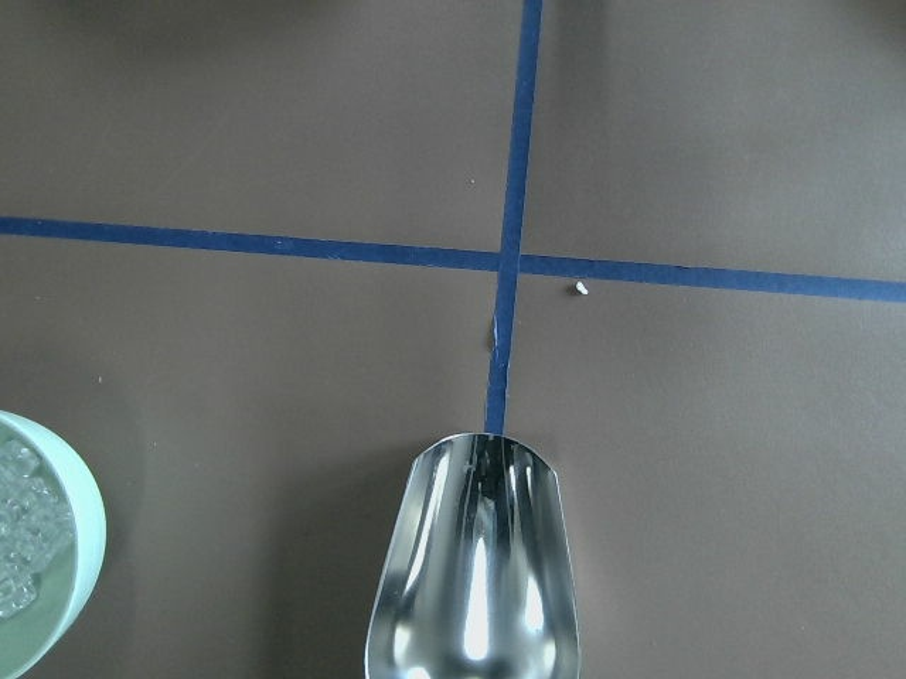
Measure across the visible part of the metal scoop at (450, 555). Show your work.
True size: about 8.9 cm
Endpoints: (387, 555), (568, 555)
Size in the image = 568 - 387 = 181 px
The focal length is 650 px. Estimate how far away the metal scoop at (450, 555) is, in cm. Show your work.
Depth = focal length * true size / size in the image = 650 * 8.9 / 181 = 32.0 cm
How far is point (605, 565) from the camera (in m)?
0.33
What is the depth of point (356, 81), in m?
0.35
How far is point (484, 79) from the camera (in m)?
0.34
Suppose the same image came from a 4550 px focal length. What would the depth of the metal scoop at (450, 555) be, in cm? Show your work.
Depth = focal length * true size / size in the image = 4550 * 8.9 / 181 = 223.7 cm
